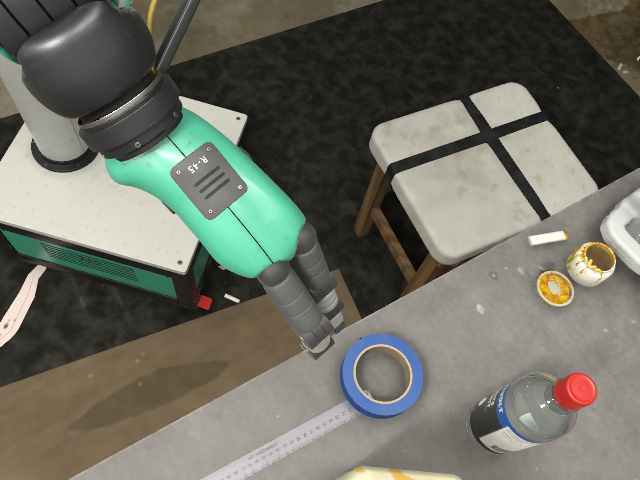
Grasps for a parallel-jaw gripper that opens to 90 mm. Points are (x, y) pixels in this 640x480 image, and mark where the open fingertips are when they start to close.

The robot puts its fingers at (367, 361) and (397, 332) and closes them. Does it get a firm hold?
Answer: No

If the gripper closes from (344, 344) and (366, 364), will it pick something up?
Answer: Yes

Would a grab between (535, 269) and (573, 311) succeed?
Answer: Yes

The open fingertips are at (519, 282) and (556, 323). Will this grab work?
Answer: No

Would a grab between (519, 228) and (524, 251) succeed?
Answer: No

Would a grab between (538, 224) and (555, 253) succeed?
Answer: Yes

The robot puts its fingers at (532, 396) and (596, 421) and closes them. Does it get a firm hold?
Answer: Yes

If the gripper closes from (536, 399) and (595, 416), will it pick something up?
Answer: Yes

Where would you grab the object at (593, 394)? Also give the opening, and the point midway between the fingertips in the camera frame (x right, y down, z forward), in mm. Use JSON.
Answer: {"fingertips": [[552, 370], [580, 421]], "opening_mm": 56, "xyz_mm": [261, 164, 629]}

